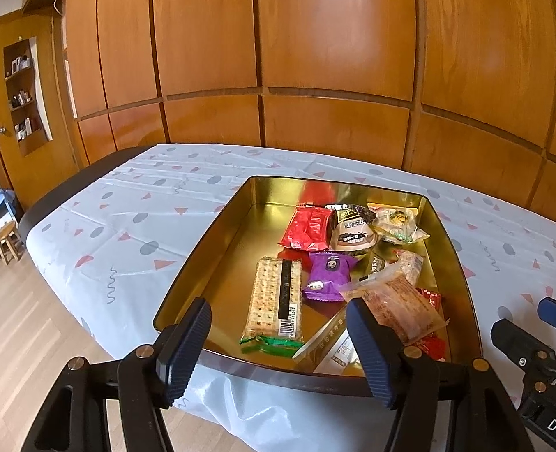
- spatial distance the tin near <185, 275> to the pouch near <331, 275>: 15 centimetres
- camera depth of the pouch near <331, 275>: 25 centimetres
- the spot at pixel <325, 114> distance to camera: 57 centimetres
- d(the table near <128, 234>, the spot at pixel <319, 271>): 32 centimetres
